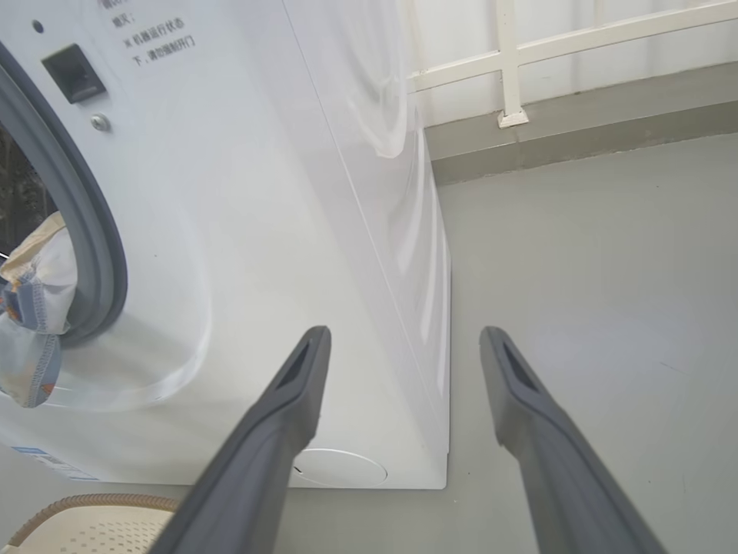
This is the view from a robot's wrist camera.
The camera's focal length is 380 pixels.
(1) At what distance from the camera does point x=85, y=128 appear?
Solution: Around 19.4 cm
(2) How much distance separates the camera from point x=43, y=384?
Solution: Around 30.4 cm
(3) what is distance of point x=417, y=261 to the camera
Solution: Around 37.7 cm
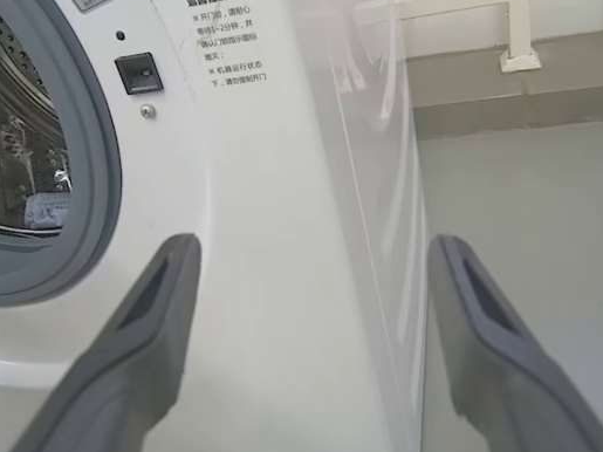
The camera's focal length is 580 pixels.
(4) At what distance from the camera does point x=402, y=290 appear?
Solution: Around 51.6 cm
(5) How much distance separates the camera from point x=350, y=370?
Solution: Around 38.6 cm
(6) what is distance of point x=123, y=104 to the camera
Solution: Around 31.8 cm
